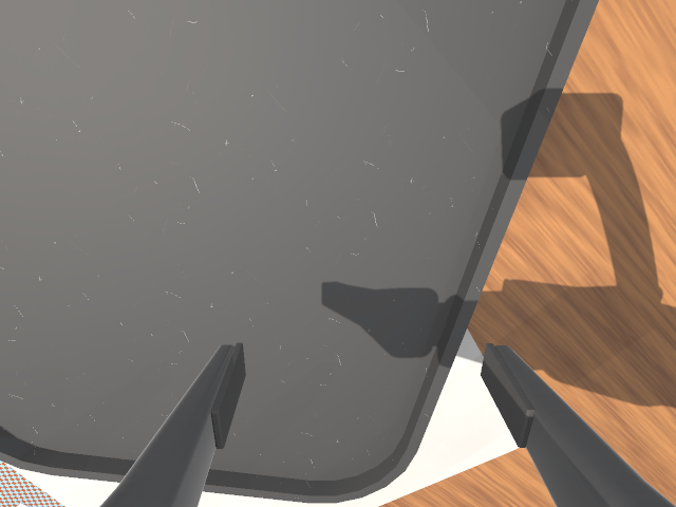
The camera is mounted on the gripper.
A string stretched from the spot at column 514, row 99 to the spot at column 194, row 340 would measure 16.4 centimetres.
From the viewpoint of this photo, the tray @ column 257, row 220 is 15.6 centimetres away.
Of the spot at column 316, row 381 and the spot at column 519, row 32, the one sitting further away is the spot at column 316, row 381.
From where the picture was taken, the spot at column 193, row 43 is about 13.0 centimetres away.
The spot at column 31, row 101 and the spot at column 3, row 477 differ in depth, and the closer of them is the spot at column 31, row 101.
The distance from the camera to the spot at column 514, row 99 is 14.0 centimetres.
From where the picture was taken, the spot at column 194, row 340 is about 17.8 centimetres away.
Going straight from the tray @ column 257, row 220 to the spot at column 193, row 43 covers 6.4 centimetres.
